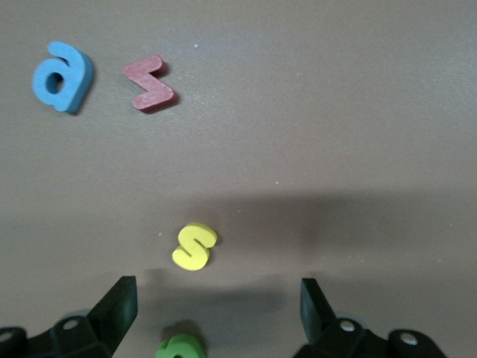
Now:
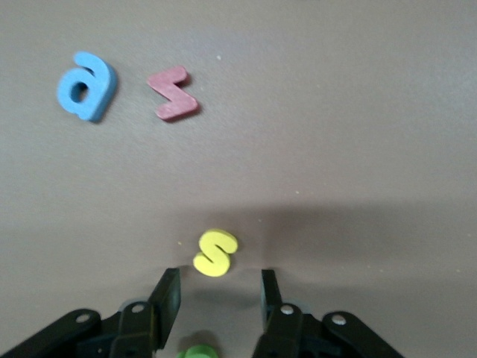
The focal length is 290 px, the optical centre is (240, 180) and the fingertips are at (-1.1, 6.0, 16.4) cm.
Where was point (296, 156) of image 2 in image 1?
[275, 147]
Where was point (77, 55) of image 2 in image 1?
[52, 45]
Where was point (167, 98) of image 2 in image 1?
[143, 88]
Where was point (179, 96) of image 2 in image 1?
[155, 86]
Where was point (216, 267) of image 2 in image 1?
[194, 261]
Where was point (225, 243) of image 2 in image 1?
[204, 237]
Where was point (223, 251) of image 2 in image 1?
[202, 246]
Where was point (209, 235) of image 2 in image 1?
[187, 229]
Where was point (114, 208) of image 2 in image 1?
[94, 200]
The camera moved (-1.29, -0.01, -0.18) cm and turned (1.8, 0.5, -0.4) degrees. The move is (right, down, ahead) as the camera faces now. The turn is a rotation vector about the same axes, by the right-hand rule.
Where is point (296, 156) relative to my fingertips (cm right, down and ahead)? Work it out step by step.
Same point in image 1: (275, 147)
Lens distortion: small
Without the rotation = (275, 147) rotated by (-1.8, -0.5, 0.4) degrees = (273, 156)
Disparity in x = 273 - 296 = -23 px
Pixels from centre = 273 - 240 = 33 px
Depth = (focal length * move right - pixels from centre * move ahead) / disparity = (290 * (-1.29) - 33 * (-0.18)) / (-23) = (-374.1 - (-5.94)) / (-23) = -368.16 / (-23) = 16.0 cm
Right of the camera = (x - centre x) * depth / focal length = (296 - 240) * 16.0 / 290 = 3.1 cm
Down from the camera = (y - centre y) * depth / focal length = (156 - 180) * 16.0 / 290 = -1.3 cm
Offset = (right, down, depth) - fingertips = (3.1, -1.3, 16.0) - (-1.1, 6.0, 16.4) = (4.2, -7.3, -0.4) cm
Is that point where the fingertips would close? no
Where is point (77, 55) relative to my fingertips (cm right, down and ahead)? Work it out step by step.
Same point in image 1: (52, 45)
Lens distortion: small
Without the rotation = (52, 45) rotated by (-1.8, -0.5, 0.4) degrees = (52, 54)
Disparity in x = 52 - 77 = -25 px
Pixels from centre = 52 - 240 = -188 px
Depth = (focal length * move right - pixels from centre * move ahead) / disparity = (290 * (-1.29) - (-188) * (-0.18)) / (-25) = (-374.1 - 33.84) / (-25) = -407.94 / (-25) = 16.3 cm
Right of the camera: about -9.3 cm
Down from the camera: about -7.1 cm
Offset = (right, down, depth) - fingertips = (-9.3, -7.1, 16.3) - (-1.1, 6.0, 16.4) = (-8.2, -13.1, -0.1) cm
Is that point where the fingertips would close? no
